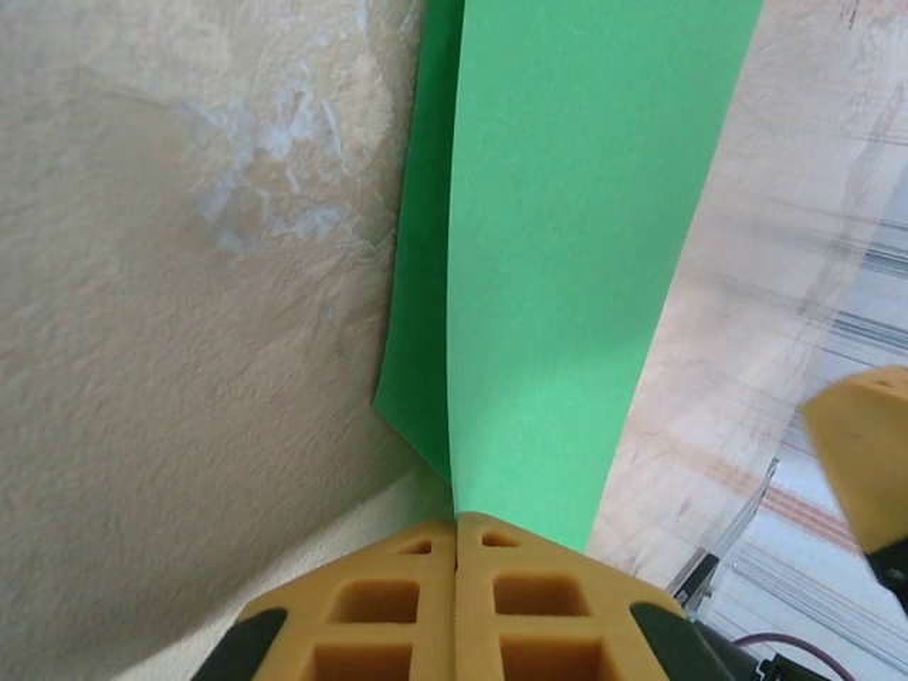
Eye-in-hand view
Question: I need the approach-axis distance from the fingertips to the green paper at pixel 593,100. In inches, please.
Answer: 1.6 in along the approach axis.

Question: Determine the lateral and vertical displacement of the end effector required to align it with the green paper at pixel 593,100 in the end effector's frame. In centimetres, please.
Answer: Go 2.6 cm to the right and 6.7 cm up.

